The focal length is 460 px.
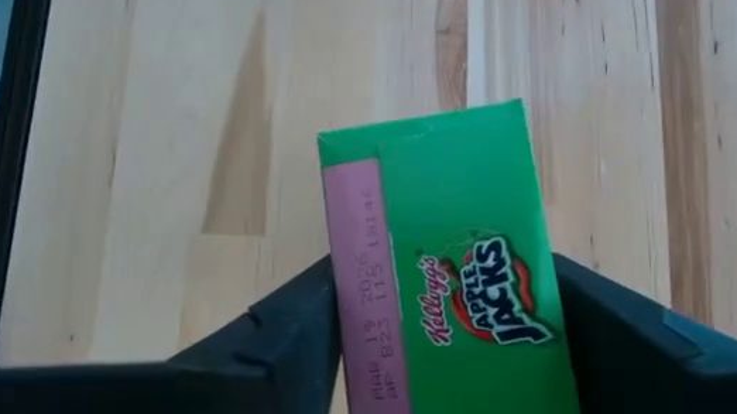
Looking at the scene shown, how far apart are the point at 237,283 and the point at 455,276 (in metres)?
0.159

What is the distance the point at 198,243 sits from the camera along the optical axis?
22.6 centimetres

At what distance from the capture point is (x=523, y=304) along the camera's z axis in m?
0.079

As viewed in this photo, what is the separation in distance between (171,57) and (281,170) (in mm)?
86

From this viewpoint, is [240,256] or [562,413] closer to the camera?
[562,413]

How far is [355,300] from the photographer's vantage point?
0.086 m

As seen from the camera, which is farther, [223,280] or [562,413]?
[223,280]

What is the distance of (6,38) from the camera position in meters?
0.260

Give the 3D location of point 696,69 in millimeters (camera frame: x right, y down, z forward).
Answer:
(148, -62, 192)

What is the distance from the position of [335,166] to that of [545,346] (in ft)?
0.166

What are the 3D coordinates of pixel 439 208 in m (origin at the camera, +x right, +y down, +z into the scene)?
(0.013, 0.000, 0.084)

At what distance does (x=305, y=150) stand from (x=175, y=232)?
7.4 cm

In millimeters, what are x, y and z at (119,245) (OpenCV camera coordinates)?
(-121, 18, 233)

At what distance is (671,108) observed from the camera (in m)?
0.193

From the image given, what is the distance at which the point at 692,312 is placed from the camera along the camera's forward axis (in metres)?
0.182

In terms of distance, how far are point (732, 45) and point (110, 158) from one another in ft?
0.988

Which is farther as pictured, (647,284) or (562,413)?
(647,284)

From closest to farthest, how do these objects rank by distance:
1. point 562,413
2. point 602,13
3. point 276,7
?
point 562,413 < point 602,13 < point 276,7

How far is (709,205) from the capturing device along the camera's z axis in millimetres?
185

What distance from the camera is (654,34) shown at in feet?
0.648

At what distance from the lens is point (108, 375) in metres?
0.037

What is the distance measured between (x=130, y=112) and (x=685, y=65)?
26.9 cm

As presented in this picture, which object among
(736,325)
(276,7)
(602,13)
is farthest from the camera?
(276,7)
